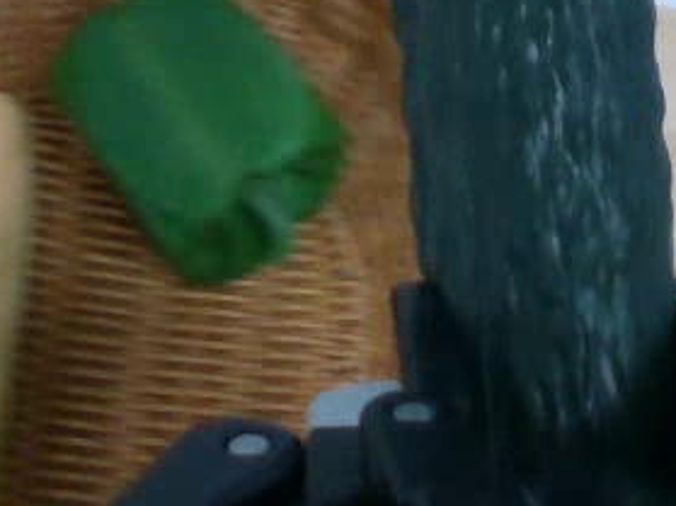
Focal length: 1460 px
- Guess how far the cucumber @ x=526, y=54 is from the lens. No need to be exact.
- Approx. 17 centimeters.
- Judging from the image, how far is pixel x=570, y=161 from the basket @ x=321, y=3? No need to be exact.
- Approx. 27 centimeters.
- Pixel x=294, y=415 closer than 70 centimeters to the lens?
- Yes.
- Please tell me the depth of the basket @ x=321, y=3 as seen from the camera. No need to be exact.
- Approx. 43 centimeters.
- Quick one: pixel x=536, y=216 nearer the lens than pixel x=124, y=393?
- Yes.
